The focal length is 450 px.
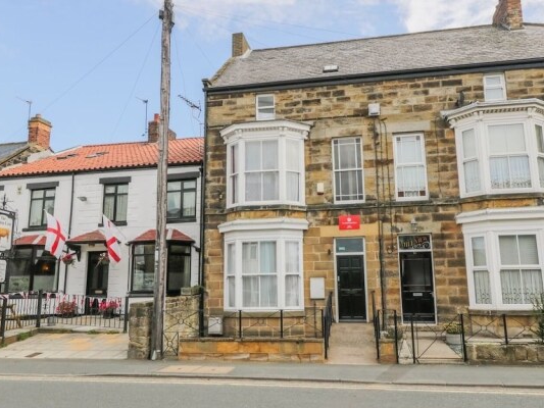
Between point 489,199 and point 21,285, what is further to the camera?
point 21,285

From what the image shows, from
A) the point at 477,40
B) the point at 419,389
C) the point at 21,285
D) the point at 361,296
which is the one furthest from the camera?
the point at 21,285

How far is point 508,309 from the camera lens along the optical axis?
13224 millimetres

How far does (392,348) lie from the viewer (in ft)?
36.2

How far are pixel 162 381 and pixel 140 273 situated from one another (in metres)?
10.5

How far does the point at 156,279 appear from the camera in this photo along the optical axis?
12644 mm

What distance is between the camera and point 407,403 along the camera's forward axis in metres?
7.39

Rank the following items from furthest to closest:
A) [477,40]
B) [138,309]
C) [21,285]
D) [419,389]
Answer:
[21,285] → [477,40] → [138,309] → [419,389]

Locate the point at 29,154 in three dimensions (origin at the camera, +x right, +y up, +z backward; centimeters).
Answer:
(-1348, 275, -2519)

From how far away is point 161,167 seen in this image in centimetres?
1317

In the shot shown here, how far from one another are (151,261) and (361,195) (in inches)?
378

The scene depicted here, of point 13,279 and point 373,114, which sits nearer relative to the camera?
point 373,114

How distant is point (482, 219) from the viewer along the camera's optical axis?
45.3 feet

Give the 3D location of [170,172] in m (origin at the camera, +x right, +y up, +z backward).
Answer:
(-4.50, 1.39, -20.10)

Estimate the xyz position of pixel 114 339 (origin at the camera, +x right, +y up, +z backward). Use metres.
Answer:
(-5.20, -4.47, -14.95)

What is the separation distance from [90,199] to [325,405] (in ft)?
54.9

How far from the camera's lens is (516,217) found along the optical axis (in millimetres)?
13534

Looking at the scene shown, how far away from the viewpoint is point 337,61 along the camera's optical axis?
18284mm

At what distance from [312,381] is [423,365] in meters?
3.04

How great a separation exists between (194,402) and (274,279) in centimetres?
759

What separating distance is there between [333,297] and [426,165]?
17.9 feet

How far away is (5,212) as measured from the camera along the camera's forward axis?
16.5 metres

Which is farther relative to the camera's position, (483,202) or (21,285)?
(21,285)
